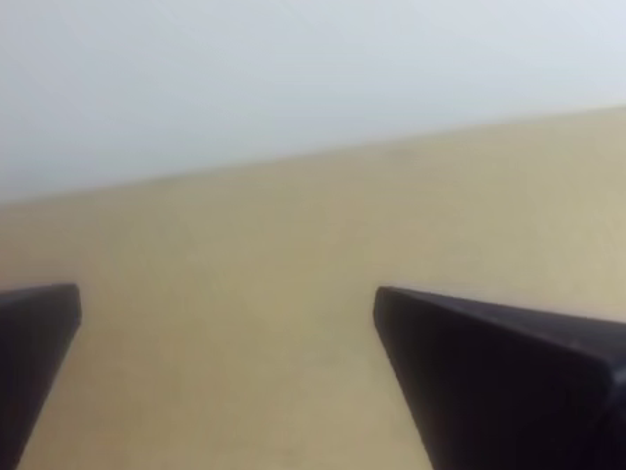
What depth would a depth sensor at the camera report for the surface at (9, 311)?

72 millimeters

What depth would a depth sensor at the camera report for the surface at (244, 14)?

609 millimeters

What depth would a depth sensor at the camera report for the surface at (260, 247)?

416 millimeters

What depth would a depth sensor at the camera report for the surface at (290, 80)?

652 millimeters

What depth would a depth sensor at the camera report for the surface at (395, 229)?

392 millimeters

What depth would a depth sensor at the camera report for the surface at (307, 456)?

225 millimeters

